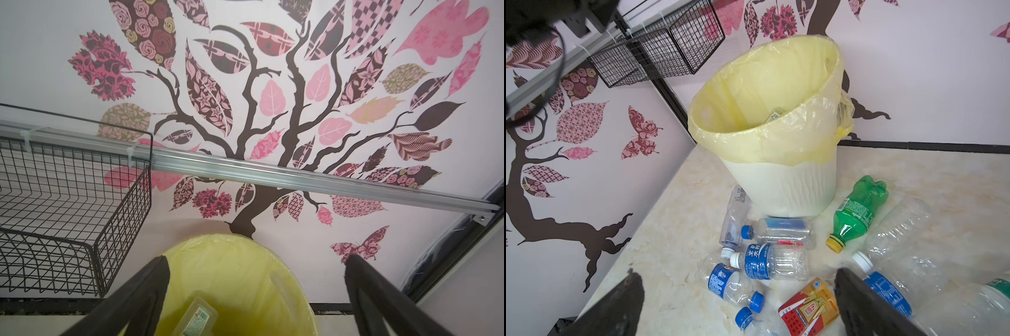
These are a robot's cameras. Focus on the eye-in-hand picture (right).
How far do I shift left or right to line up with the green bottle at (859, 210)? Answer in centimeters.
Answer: right by 23.3 centimeters
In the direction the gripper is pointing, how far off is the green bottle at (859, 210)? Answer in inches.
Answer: approx. 9.4 inches
